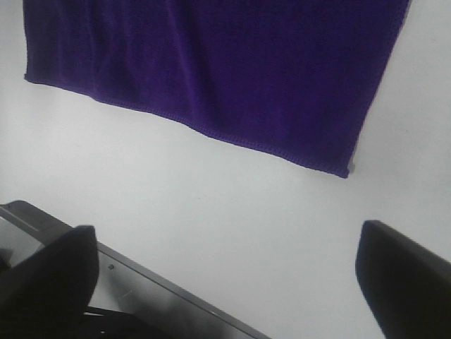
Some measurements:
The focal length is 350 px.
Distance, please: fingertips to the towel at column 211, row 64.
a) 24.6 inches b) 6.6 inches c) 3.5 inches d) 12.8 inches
b
